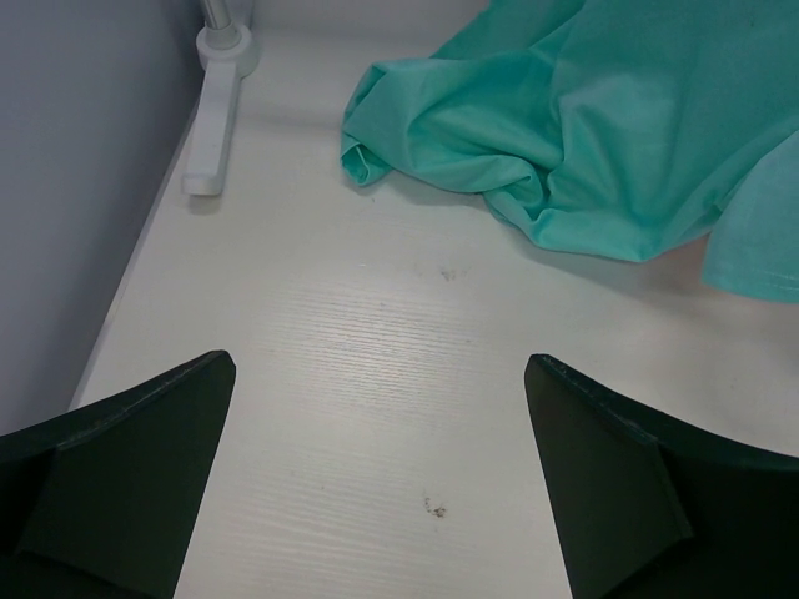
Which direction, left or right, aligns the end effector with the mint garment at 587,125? right
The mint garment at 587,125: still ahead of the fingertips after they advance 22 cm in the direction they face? Yep
